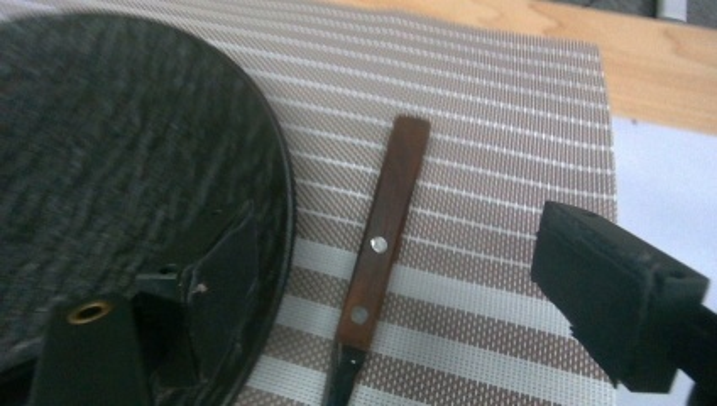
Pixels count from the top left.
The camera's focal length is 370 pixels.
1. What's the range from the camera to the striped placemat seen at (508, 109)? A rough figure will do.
18cm
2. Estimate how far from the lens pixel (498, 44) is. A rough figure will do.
20cm
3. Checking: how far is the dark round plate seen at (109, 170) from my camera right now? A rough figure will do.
15cm
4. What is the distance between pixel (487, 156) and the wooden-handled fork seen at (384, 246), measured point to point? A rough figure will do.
7cm
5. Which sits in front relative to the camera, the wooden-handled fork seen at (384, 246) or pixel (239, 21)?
the wooden-handled fork seen at (384, 246)
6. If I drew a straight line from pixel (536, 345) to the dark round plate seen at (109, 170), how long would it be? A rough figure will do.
18cm
